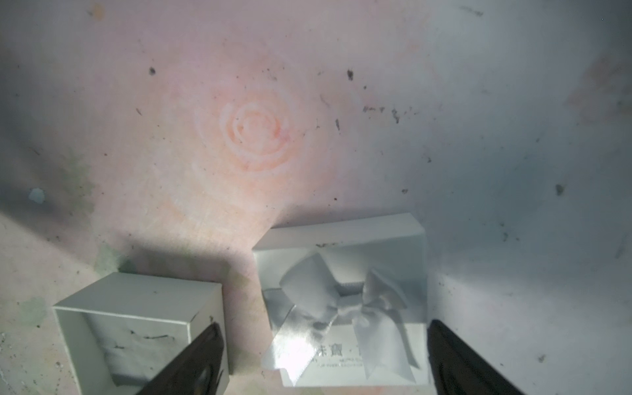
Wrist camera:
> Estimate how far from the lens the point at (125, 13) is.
About 10 cm
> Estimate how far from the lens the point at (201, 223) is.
About 13 cm
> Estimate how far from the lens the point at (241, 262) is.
About 13 cm
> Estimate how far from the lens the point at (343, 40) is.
About 10 cm
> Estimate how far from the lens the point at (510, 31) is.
About 9 cm
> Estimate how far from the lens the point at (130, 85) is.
About 11 cm
